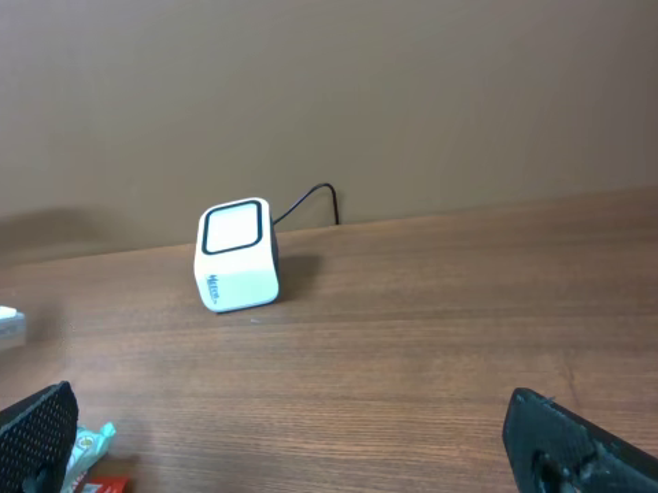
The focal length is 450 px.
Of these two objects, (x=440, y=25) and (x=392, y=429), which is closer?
(x=392, y=429)

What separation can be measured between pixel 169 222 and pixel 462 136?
0.450 m

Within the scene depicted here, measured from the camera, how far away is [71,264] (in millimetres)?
725

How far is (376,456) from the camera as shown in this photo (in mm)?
298

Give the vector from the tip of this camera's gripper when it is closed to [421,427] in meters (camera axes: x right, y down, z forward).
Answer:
(0.072, 0.090, 0.217)

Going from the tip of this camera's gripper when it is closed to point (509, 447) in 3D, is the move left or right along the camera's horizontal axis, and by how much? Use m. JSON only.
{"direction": "right", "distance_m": 0.046}

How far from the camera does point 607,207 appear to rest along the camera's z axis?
537 millimetres

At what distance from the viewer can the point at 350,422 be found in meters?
0.327

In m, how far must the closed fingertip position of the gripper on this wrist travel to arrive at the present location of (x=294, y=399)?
0.279

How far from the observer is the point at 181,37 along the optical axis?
1.817ft

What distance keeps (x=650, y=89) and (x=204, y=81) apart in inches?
20.56

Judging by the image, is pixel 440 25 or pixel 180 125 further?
pixel 180 125

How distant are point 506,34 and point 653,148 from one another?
218 mm

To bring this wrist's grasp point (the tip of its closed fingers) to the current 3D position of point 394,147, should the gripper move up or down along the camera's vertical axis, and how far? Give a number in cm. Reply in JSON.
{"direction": "up", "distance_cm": 16.3}

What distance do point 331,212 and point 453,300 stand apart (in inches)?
10.10

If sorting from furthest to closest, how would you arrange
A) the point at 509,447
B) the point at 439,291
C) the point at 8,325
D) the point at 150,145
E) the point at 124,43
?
the point at 150,145 → the point at 124,43 → the point at 439,291 → the point at 8,325 → the point at 509,447

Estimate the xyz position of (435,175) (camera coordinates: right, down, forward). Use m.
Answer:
(0.137, -0.092, 0.595)

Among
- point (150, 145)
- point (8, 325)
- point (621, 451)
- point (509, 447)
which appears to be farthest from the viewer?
point (150, 145)

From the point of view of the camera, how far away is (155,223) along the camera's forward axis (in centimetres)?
69.7

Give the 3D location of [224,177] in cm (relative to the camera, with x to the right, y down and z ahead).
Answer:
(-15.4, -10.1, 64.1)

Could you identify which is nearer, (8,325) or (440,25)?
(8,325)

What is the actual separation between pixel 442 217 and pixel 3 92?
26.33 inches

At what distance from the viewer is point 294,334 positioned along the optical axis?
43.3 cm

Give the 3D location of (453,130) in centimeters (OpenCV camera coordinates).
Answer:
(15.2, -14.4, 56.4)

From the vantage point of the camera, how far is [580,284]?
420 mm

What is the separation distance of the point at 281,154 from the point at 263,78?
0.101 metres

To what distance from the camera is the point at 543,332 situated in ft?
1.223
